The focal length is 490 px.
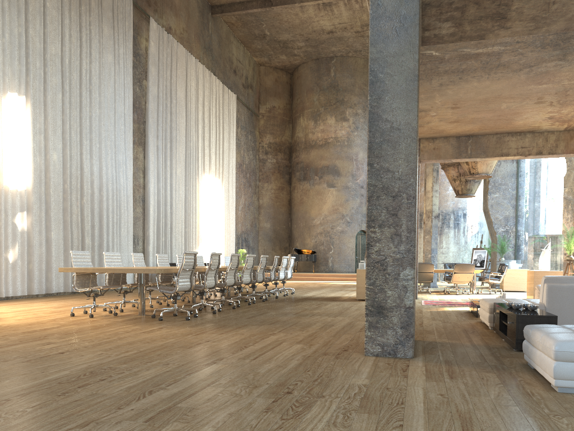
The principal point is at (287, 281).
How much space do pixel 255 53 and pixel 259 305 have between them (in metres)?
19.6

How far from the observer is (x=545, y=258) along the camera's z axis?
93.0ft

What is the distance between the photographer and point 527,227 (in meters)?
52.2

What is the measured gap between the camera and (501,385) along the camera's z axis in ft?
11.5

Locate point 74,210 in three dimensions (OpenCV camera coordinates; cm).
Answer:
(-539, -181, 1250)

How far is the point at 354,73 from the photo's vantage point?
25.6 m

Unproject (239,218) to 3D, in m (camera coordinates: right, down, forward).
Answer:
(-2.36, -3.15, 24.24)

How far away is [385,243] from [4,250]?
9.08 meters

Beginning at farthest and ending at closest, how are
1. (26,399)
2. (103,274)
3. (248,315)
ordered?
(103,274)
(248,315)
(26,399)

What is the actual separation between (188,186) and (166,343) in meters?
14.1

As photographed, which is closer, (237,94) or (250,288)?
(250,288)

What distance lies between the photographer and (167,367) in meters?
4.04

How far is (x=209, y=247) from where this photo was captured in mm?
20512

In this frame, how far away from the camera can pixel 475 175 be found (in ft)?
51.2

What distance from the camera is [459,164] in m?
19.7

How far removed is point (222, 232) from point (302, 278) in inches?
182

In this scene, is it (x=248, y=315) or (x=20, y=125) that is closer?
(x=248, y=315)

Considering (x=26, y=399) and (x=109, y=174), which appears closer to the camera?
(x=26, y=399)

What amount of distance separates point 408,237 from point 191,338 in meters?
2.64

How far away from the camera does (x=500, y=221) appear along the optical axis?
17342 mm

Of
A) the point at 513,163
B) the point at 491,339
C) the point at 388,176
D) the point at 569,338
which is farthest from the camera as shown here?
the point at 513,163

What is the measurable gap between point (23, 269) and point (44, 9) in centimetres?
607

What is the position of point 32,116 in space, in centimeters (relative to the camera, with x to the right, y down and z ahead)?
(-570, -370, 1101)
